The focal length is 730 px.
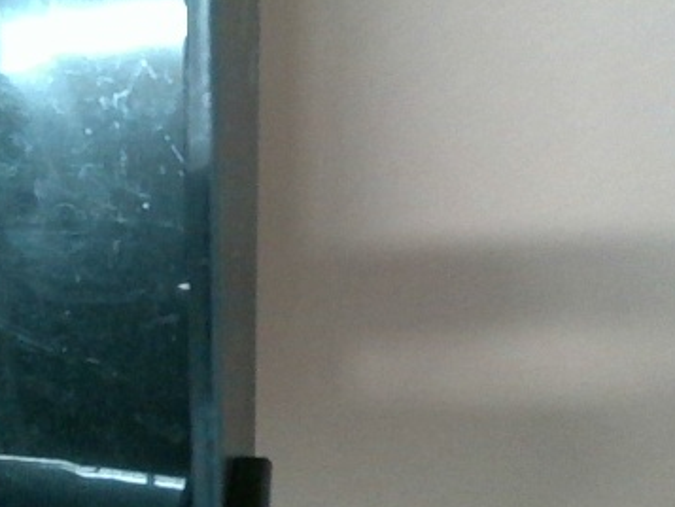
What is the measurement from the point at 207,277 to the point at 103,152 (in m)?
0.10

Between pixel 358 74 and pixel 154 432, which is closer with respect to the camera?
pixel 154 432

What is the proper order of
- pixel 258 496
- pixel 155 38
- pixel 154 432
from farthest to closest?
pixel 154 432
pixel 155 38
pixel 258 496

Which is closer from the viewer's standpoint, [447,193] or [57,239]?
[57,239]

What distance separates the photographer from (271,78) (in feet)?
0.81

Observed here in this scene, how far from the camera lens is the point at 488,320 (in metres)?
0.26

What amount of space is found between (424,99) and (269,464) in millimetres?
141

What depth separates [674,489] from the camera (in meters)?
0.27

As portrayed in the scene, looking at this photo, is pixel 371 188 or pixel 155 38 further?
pixel 371 188

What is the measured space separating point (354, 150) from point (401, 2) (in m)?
0.05

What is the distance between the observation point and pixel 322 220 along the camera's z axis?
0.26 m

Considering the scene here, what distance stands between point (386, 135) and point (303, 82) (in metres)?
0.03

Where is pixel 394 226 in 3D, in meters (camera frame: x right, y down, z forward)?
(0.019, -0.010, 0.256)

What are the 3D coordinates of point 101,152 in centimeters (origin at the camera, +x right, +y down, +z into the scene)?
(-6.3, -2.7, 19.0)

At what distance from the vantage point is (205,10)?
94 mm

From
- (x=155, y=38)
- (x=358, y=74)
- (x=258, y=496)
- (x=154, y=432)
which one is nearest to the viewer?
(x=258, y=496)

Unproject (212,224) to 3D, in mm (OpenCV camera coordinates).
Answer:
(-18, -4, 103)

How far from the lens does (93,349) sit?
0.657 feet

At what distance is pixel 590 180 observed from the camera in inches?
10.02

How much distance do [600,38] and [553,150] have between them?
4.0cm

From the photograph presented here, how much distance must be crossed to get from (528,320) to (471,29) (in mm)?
102

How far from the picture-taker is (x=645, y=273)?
0.26m

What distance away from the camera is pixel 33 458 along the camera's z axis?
206 mm
